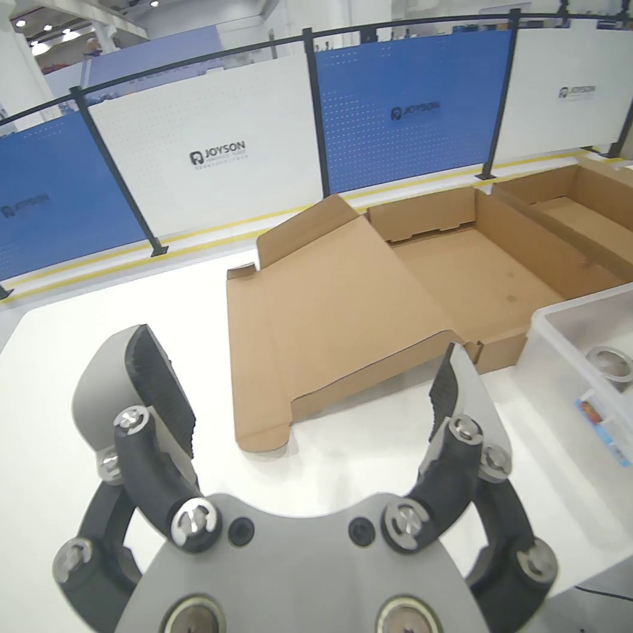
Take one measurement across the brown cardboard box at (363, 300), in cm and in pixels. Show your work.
Physical size ~ 49.0 cm
Endpoints: (230, 348), (551, 233)
Apparent size = sqrt((551 - 230)**2 + (348 - 233)**2) = 341 px
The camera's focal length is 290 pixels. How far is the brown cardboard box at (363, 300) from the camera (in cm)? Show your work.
Depth = focal length * physical size / apparent size = 290 * 49.0 / 341 = 41.7 cm
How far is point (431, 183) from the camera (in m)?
2.459
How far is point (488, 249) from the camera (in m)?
0.481
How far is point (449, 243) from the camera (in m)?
0.506
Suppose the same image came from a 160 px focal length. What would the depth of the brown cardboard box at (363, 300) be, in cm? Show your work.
Depth = focal length * physical size / apparent size = 160 * 49.0 / 341 = 23.0 cm
